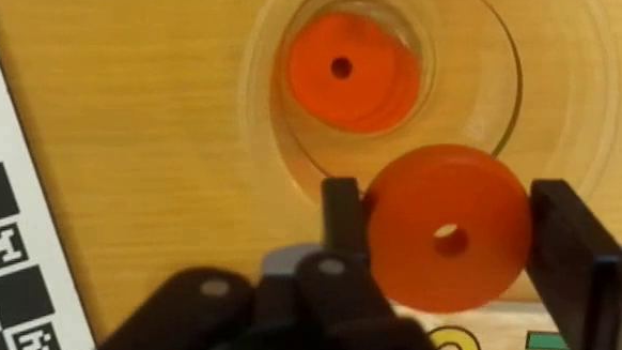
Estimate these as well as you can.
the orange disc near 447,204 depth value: 16cm
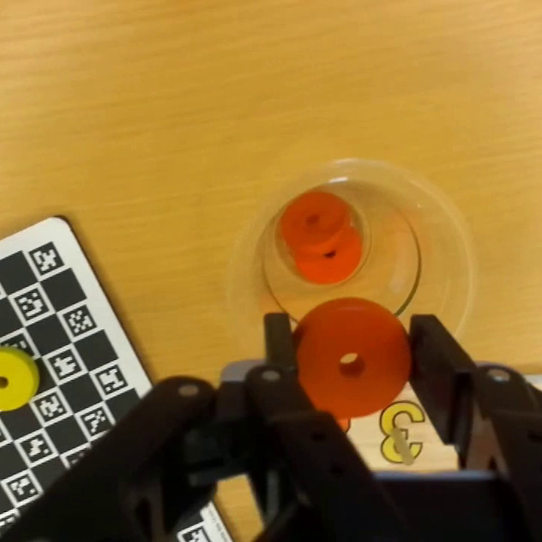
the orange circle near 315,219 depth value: 29cm
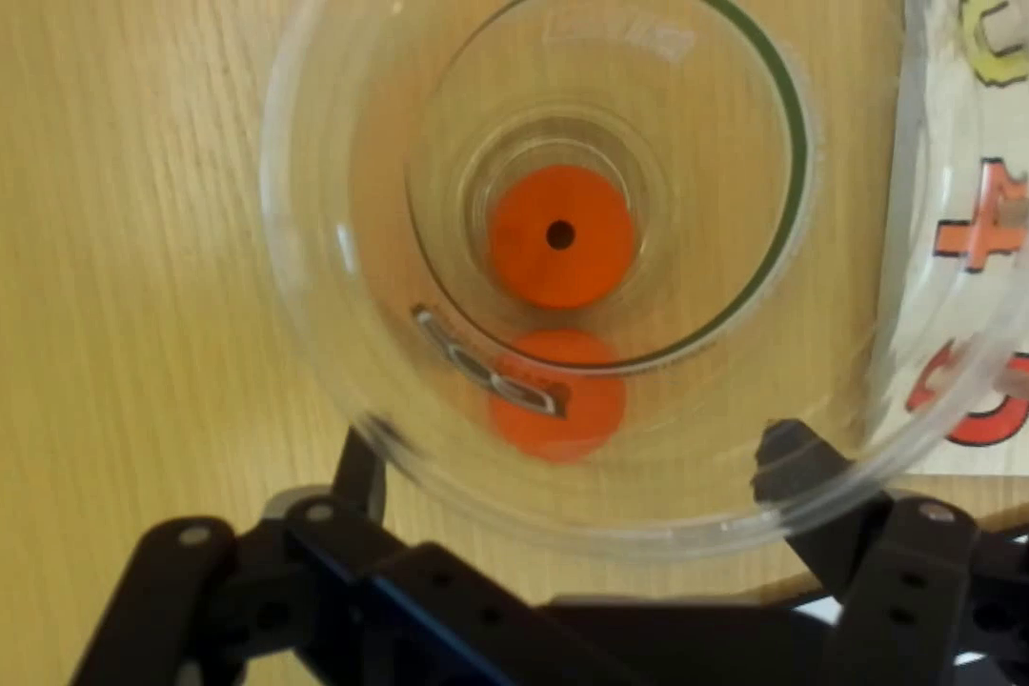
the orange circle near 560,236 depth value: 18cm
